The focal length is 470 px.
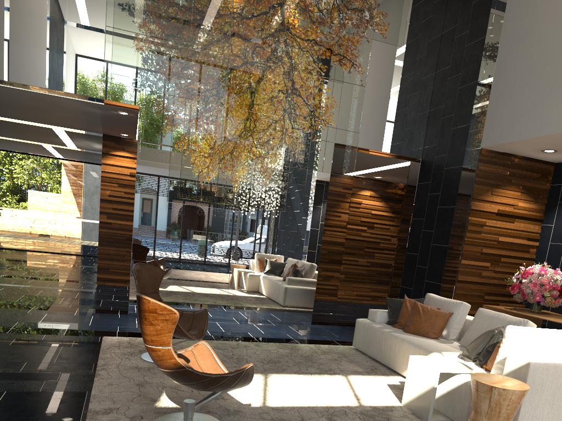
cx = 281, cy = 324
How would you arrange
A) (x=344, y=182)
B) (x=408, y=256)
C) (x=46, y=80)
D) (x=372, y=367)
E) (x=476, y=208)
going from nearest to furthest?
(x=372, y=367), (x=46, y=80), (x=476, y=208), (x=408, y=256), (x=344, y=182)

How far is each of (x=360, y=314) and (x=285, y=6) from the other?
5.34 meters

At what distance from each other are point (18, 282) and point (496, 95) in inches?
320

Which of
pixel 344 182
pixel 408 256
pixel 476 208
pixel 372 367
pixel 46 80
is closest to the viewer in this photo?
pixel 372 367

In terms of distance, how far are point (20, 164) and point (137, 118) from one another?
8.81 m

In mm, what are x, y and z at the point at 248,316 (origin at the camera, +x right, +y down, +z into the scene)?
(-502, -115, 7275)

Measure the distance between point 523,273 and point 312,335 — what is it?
2.89 metres

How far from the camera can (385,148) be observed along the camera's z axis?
7.36 metres

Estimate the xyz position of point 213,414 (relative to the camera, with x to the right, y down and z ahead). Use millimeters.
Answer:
(-502, 673, 3508)

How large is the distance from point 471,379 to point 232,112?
13.8 ft

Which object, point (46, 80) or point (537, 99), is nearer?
point (537, 99)

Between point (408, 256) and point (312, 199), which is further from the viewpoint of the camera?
point (408, 256)

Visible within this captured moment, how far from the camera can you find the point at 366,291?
1107cm

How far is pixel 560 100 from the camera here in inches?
203

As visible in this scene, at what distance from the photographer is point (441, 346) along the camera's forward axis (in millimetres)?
4878

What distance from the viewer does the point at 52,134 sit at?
372 inches

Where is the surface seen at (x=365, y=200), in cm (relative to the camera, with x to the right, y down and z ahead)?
(190, -276, 1060)

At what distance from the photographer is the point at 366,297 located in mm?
11129

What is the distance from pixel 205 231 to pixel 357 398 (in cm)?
371

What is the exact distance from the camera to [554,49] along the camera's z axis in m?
5.28

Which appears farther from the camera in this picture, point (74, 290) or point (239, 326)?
point (74, 290)

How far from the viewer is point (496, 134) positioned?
6.06m

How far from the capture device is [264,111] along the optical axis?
19.0 ft
